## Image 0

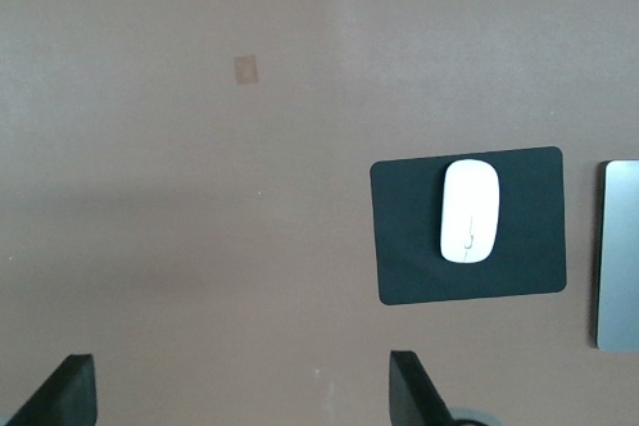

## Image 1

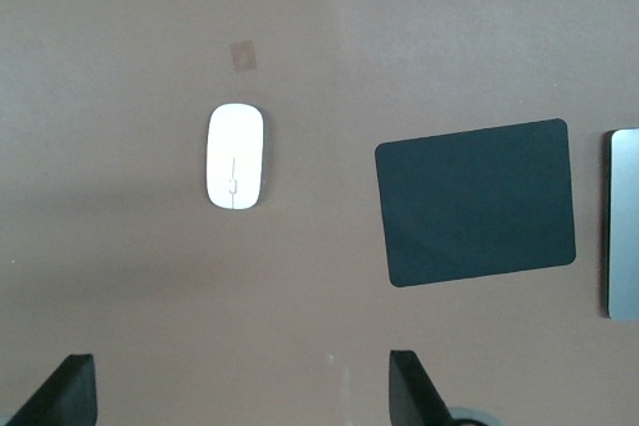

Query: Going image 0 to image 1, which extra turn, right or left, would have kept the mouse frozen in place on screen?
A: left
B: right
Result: A
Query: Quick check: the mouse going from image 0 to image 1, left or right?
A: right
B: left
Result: B
